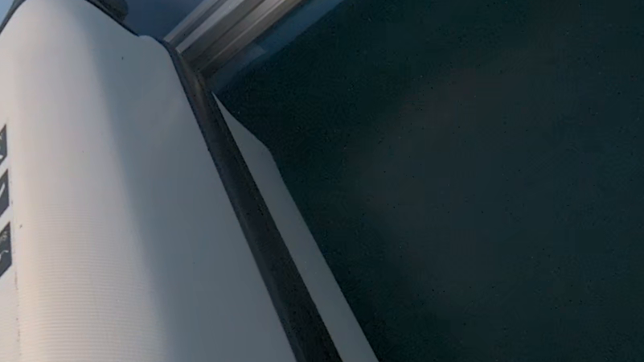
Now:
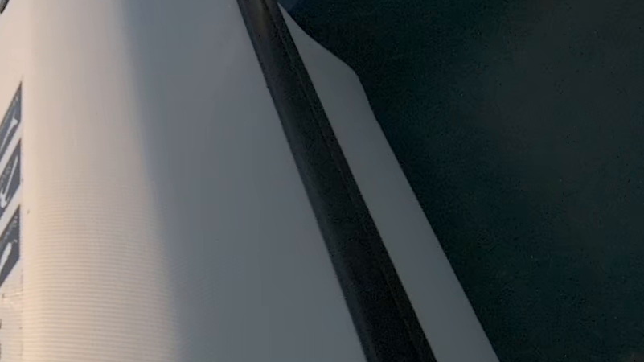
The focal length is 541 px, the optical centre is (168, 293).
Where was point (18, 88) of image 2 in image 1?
[2, 129]
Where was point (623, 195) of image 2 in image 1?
[470, 253]
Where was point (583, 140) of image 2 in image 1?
[440, 212]
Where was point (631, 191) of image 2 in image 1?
[475, 250]
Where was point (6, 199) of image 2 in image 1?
out of view
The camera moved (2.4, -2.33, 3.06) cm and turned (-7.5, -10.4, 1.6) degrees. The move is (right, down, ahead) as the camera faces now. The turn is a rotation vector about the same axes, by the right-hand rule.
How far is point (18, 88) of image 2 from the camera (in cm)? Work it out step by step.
Same point in image 1: (2, 129)
Lens distortion: small, but non-square pixels can throw off triangulation
Depth ≈ 20.8 cm
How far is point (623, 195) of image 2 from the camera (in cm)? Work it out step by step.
Same point in image 1: (470, 253)
Lens distortion: small, but non-square pixels can throw off triangulation
Depth ≈ 21.7 cm
